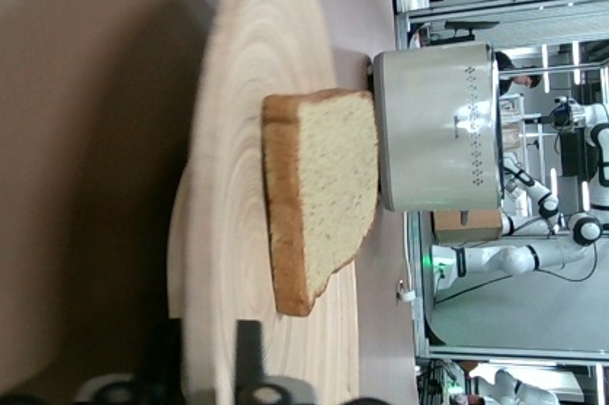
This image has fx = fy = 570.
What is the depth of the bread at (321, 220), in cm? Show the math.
Physical size ~ 10.6 cm
Edge pixels: (317, 92), (324, 291)
Apparent size = sqrt((324 - 317)**2 + (291 - 92)**2) = 199 px
Depth = focal length * physical size / apparent size = 570 * 10.6 / 199 = 30.4 cm
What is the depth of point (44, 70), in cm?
16.1
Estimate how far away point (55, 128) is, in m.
0.16
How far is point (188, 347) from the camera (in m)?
0.14
